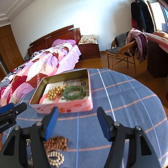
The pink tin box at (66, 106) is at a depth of twenty centimetres.
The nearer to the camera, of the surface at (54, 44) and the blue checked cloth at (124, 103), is the blue checked cloth at (124, 103).
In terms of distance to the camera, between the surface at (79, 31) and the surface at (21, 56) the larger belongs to the surface at (21, 56).
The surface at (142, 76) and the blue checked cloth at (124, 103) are one hundred thirty-four centimetres apart.
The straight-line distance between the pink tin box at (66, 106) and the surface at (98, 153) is fourteen centimetres.
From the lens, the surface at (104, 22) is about one hundred seventy centimetres away.
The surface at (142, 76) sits one hundred twelve centimetres from the camera.
